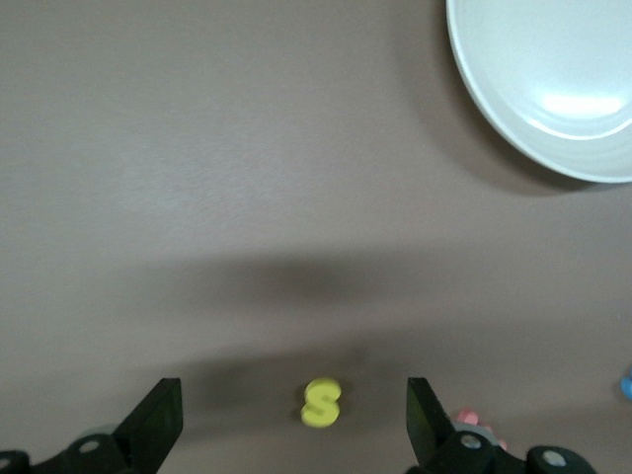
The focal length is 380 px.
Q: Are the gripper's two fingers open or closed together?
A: The gripper's fingers are open, with a gap between them.
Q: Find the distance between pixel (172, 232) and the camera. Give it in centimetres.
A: It's roughly 21.1 cm from the lens.
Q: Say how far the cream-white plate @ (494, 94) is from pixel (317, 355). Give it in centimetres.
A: Best guess: 18.4 cm.
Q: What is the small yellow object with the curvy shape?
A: It looks like a letter S.
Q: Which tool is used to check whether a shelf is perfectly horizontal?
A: A spirit level
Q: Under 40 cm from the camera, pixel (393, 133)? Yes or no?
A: yes
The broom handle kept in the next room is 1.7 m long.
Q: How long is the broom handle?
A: 1.7 m
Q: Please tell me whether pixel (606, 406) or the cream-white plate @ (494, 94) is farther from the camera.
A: Pixel (606, 406) is further away.
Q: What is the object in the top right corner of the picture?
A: It is a plate or shallow dish, only partly in view.
